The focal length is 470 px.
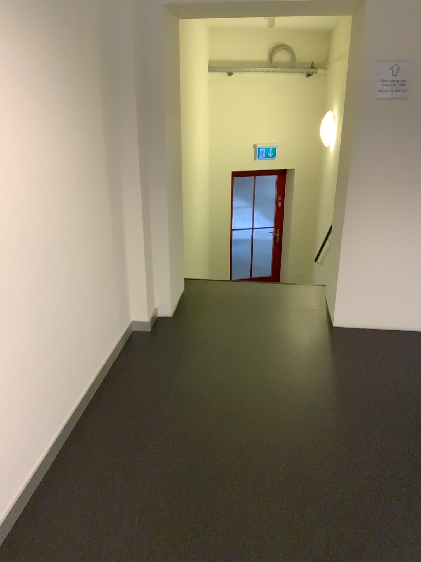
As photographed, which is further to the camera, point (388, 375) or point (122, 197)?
point (122, 197)

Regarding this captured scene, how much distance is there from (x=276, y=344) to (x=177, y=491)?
143 centimetres

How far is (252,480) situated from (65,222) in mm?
1461

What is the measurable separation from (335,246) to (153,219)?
130 centimetres

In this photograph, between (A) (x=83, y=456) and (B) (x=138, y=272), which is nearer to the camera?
(A) (x=83, y=456)

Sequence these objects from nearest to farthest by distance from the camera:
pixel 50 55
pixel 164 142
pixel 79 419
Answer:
1. pixel 50 55
2. pixel 79 419
3. pixel 164 142

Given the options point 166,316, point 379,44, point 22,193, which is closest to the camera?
point 22,193

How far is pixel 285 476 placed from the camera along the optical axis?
208cm

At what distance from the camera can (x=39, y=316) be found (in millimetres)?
2012

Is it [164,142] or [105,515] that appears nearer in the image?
[105,515]

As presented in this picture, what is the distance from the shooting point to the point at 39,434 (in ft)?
6.79

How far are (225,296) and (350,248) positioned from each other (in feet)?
3.86

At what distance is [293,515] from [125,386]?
1230 mm

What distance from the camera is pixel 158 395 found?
8.71 feet

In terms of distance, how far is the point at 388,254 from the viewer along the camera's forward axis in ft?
10.7

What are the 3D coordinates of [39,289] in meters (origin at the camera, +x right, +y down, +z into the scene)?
(-0.73, 0.06, 2.01)

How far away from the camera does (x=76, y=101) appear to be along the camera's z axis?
2316 mm

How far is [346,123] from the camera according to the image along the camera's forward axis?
302cm

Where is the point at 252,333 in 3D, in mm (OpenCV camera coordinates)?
(306, 422, 3369)

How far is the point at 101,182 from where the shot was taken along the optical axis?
273cm

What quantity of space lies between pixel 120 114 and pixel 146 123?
290mm

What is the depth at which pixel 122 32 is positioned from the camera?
2.73 meters

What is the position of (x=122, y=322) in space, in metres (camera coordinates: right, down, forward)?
(-0.60, 0.33, 3.26)
